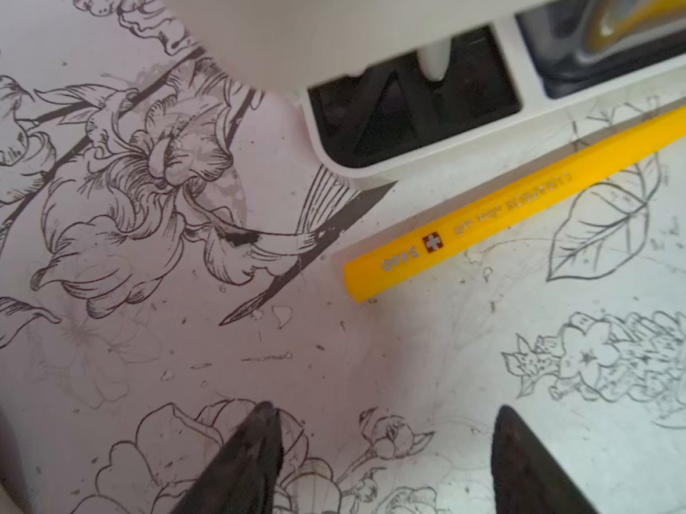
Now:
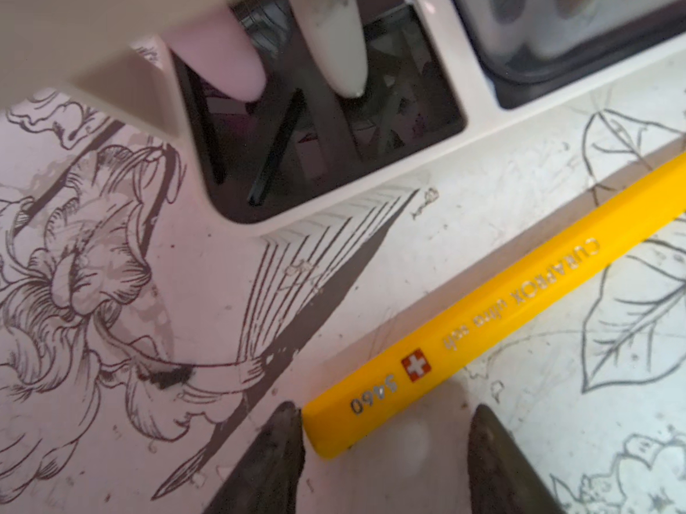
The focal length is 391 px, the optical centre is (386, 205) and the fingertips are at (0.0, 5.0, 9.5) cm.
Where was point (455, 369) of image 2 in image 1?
[460, 250]
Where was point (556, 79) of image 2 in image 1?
[588, 79]
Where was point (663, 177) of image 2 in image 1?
[623, 138]
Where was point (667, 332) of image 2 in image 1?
[611, 247]
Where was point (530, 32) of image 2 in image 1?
[575, 46]
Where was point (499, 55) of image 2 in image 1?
[549, 60]
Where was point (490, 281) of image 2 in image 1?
[492, 193]
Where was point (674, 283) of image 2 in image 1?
[621, 215]
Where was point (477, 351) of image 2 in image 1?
[477, 239]
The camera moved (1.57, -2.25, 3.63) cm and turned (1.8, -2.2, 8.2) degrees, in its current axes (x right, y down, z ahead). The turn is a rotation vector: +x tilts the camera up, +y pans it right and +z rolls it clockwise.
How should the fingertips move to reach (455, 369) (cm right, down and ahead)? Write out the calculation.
Same point in image 1: (460, 250)
Lens distortion: small
Without the rotation = (460, 250) rotated by (-1.8, 2.2, -8.2) degrees = (483, 251)
Disparity in y = 251 - 369 = -118 px
Pixels from centre = 251 - 205 = 46 px
Depth = (focal length * move down - pixels from centre * move ahead) / disparity = (391 * (-2.25) - 46 * 3.63) / (-118) = (-879.75 - 166.98) / (-118) = -1046.73 / (-118) = 8.9 cm
Right of the camera: about 1.6 cm
Down from the camera: about 3.5 cm
Offset = (right, down, depth) - fingertips = (1.6, 3.5, 8.9) - (0.0, 5.0, 9.5) = (1.6, -1.5, -0.6) cm
Between the fingers? maybe
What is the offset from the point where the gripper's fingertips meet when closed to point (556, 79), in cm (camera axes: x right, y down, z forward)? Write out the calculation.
Same point in image 1: (588, 79)
Lens distortion: small, but non-square pixels can throw off triangulation
Estimated depth: about 9.0 cm
Right of the camera: about 3.9 cm
Down from the camera: about -2.7 cm
Offset = (right, down, depth) - fingertips = (3.9, -2.7, 9.0) - (0.0, 5.0, 9.5) = (3.9, -7.7, -0.5) cm
Between the fingers? no
